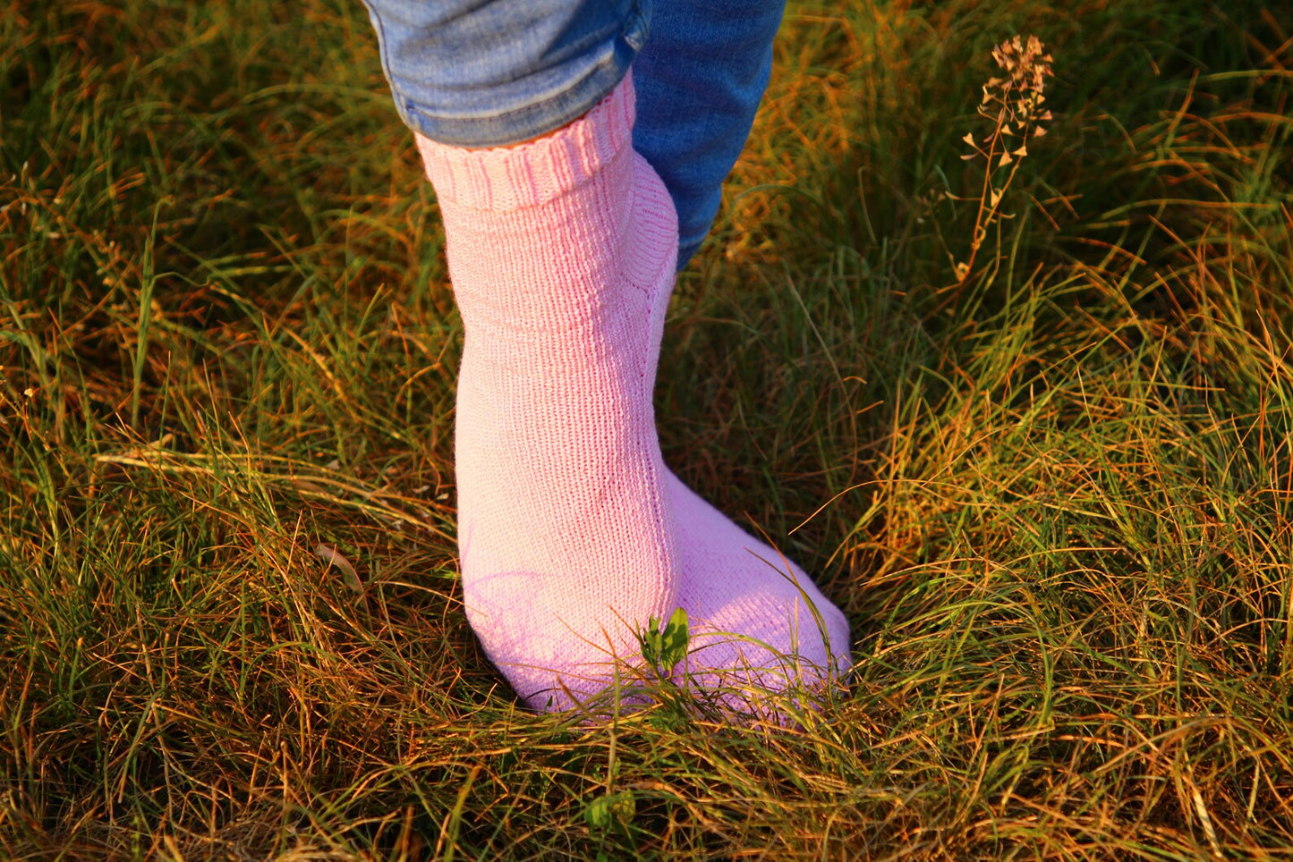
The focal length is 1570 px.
How long do you think the ribbed sock cuff seen at (533,159) is?
A. 3.7 inches
B. 2.1 inches
A.
